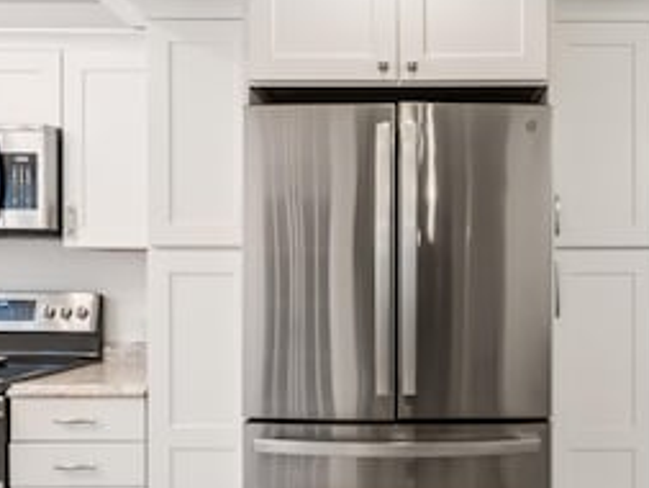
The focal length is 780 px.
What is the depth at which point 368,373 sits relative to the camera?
7.65 ft

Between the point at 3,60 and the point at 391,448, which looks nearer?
the point at 391,448

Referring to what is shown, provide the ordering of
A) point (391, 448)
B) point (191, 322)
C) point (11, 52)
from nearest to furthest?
point (391, 448) → point (191, 322) → point (11, 52)

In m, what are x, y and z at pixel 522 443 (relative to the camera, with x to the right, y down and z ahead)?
(0.59, 0.59, 2.25)

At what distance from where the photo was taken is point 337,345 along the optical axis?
2.35 metres

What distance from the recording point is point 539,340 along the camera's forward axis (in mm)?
2278

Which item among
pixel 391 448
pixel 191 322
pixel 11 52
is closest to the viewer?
pixel 391 448

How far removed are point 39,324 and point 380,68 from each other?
194 cm

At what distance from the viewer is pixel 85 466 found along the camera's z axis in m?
2.84

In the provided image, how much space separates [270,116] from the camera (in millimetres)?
2423

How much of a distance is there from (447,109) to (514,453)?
1045 mm

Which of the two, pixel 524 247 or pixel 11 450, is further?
pixel 11 450

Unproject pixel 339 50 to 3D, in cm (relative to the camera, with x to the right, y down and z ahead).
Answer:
(6, -60, 248)

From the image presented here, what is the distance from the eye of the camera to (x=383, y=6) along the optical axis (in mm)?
2466

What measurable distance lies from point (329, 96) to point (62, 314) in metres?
1.60

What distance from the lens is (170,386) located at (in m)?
2.81

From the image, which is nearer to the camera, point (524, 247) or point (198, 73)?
point (524, 247)

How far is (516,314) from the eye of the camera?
2.29 meters

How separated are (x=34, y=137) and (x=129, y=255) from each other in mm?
616

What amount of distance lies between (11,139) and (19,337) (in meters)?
0.84

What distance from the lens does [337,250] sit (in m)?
2.36

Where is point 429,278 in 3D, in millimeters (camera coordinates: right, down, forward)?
(322, 105, 2311)

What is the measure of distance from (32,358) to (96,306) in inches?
13.1
